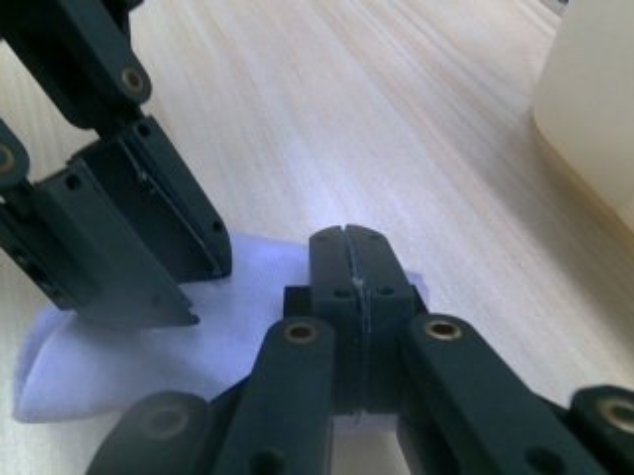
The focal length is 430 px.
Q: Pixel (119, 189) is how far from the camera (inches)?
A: 3.6
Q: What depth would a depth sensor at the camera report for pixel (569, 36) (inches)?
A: 4.9
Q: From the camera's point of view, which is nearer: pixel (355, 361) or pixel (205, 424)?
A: pixel (205, 424)
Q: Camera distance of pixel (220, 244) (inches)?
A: 4.0
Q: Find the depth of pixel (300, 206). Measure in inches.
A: 5.9
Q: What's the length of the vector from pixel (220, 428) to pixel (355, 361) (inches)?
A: 1.0
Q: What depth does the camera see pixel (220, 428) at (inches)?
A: 2.1
